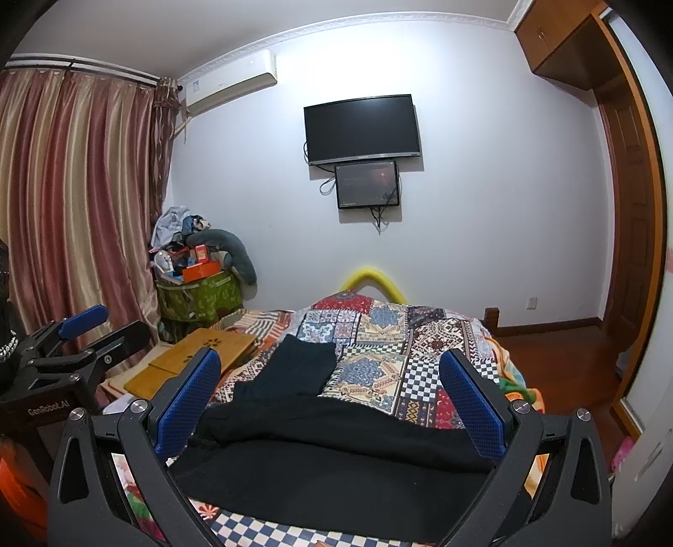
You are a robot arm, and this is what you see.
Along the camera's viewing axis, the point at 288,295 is 1.95 m out.
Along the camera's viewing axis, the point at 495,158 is 1.33 m out.
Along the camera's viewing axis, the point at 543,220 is 1.34 m out.
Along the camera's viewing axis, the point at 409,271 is 1.69 m out.
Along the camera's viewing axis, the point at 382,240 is 1.68 m out.
